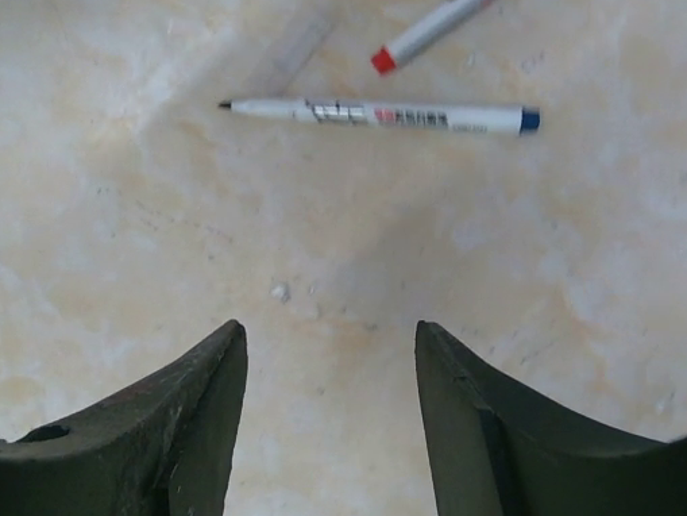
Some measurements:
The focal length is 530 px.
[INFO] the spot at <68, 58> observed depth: 9.4 in
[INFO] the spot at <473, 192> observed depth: 8.9 in
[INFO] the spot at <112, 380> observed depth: 10.0 in
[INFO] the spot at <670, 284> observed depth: 8.7 in
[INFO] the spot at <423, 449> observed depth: 9.4 in
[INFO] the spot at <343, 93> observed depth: 9.0 in
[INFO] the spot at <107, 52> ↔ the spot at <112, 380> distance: 6.0 in
